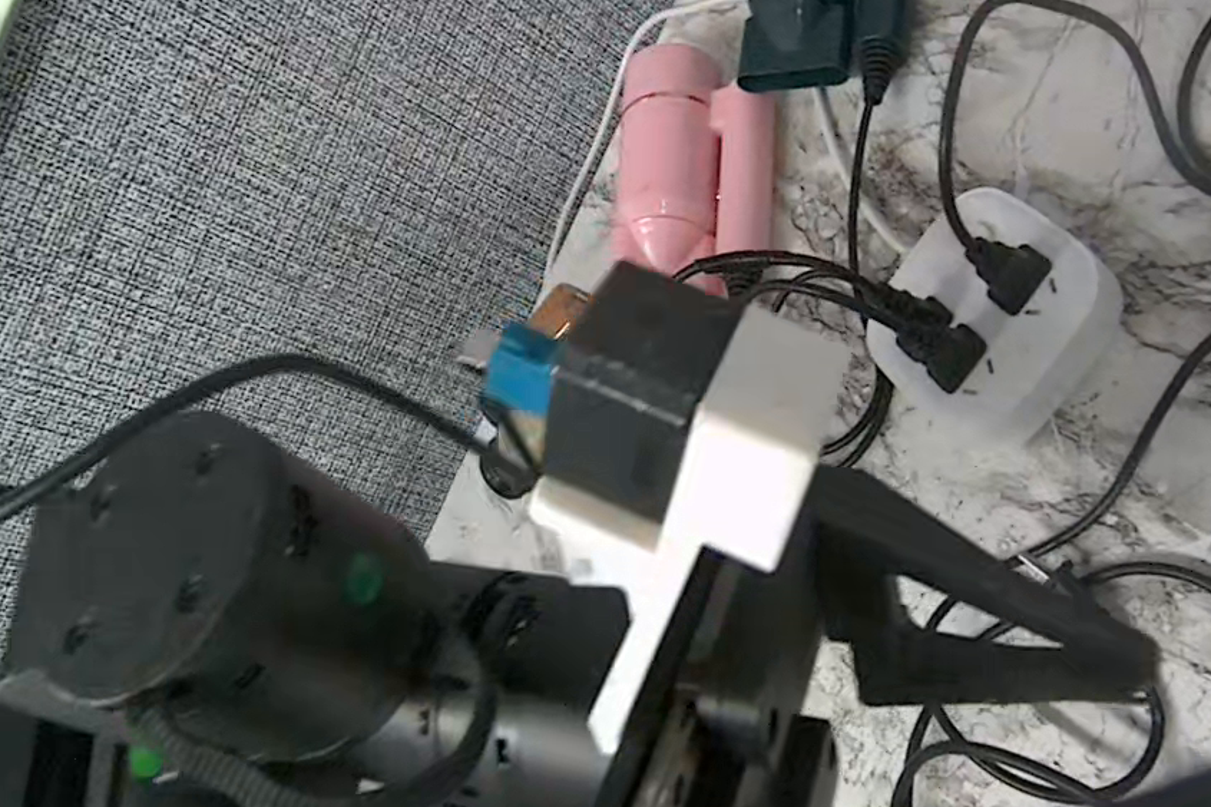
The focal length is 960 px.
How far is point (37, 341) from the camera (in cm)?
65.8
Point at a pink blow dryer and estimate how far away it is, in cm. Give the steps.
Position in the image: (694, 162)
Edges: (617, 156), (772, 161)
Span in the image = sqrt((772 - 617)^2 + (161 - 156)^2) = 155 px
Real span: about 9.9 cm
Depth = focal length * real span / span in the image = 960 * 9.9 / 155 = 61.3 cm
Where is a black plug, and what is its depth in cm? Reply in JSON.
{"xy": [1009, 264], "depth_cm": 42.2}
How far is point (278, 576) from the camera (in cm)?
19.1
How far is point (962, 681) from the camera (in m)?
0.231
